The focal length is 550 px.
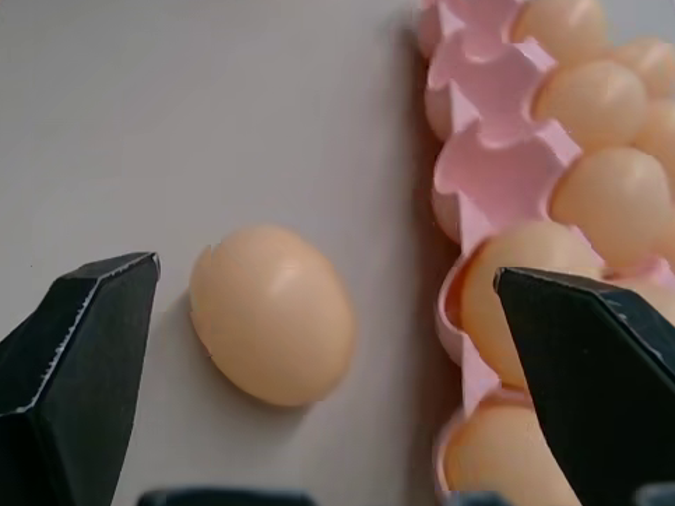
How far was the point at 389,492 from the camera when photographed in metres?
0.16

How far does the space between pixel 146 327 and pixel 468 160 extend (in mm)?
142

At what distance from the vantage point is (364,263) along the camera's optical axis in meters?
0.18

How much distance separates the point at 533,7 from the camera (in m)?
0.24

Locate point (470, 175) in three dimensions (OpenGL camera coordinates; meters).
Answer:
(0.048, 0.029, -0.207)

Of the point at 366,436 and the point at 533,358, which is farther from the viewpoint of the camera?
the point at 366,436

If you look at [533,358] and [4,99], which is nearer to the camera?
[533,358]

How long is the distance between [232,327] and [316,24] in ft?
0.49

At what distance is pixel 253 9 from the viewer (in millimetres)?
210

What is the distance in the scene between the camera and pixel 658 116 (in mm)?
235

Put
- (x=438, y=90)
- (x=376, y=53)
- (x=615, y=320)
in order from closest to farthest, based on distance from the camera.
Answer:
(x=615, y=320) < (x=438, y=90) < (x=376, y=53)

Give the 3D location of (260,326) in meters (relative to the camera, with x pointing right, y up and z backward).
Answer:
(-0.018, -0.017, -0.125)

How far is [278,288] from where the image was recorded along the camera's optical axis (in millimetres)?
129

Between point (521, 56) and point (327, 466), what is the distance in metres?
0.17

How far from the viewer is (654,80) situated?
259mm

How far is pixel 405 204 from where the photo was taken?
0.21m
